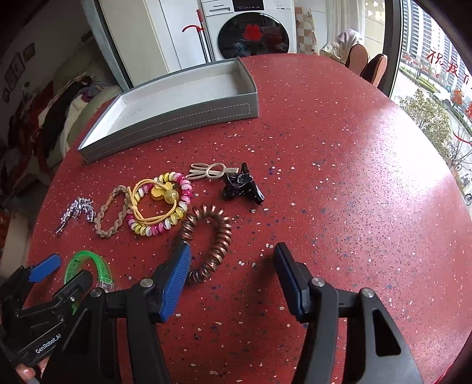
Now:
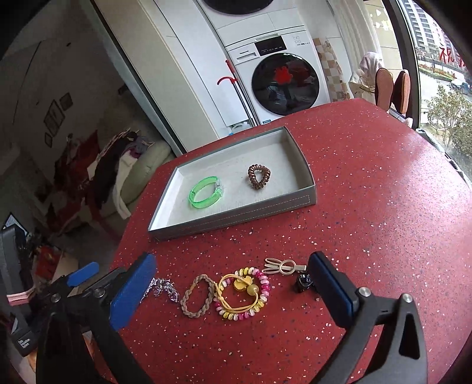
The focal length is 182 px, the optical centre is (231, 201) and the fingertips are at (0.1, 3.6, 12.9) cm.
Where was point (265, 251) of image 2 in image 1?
[193, 157]
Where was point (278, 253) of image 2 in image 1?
[207, 159]
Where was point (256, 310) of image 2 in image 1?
[173, 222]
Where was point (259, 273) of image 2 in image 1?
[180, 177]
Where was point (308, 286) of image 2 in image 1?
[241, 190]
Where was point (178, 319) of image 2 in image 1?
[92, 242]
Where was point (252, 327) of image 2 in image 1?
[168, 245]
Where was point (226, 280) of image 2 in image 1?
[143, 187]
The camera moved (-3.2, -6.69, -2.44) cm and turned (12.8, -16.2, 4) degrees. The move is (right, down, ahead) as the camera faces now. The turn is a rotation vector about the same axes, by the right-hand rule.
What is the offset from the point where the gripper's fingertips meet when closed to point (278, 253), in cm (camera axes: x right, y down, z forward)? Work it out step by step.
Same point in image 1: (207, 159)
Lens distortion: too large to triangulate
Estimated depth ≈ 21.5 cm
Right of the camera ≈ 6.0 cm
Down from the camera ≈ 6.5 cm
From the fingertips = (right, down, depth) − fingertips = (6.0, 6.5, 21.5) − (0.1, 3.6, 12.9) = (5.9, 2.9, 8.6) cm
Between the fingers? no
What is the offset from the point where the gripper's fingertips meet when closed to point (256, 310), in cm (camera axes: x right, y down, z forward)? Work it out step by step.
Same point in image 1: (173, 222)
Lens distortion: too large to triangulate
Estimated depth ≈ 17.0 cm
Right of the camera ≈ 2.7 cm
Down from the camera ≈ 11.8 cm
From the fingertips = (right, down, depth) − fingertips = (2.7, 11.8, 17.0) − (0.1, 3.6, 12.9) = (2.6, 8.2, 4.1) cm
Between the fingers? no
